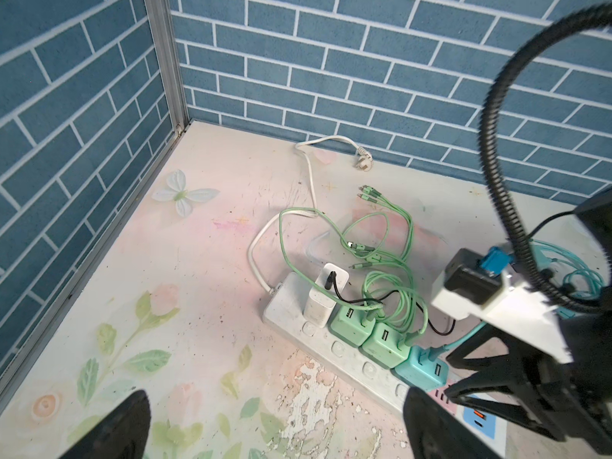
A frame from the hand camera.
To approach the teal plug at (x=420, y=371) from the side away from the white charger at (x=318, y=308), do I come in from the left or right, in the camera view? right
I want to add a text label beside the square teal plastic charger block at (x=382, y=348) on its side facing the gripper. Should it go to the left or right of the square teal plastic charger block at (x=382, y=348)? left
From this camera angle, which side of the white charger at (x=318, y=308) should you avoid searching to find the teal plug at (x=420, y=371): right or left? left
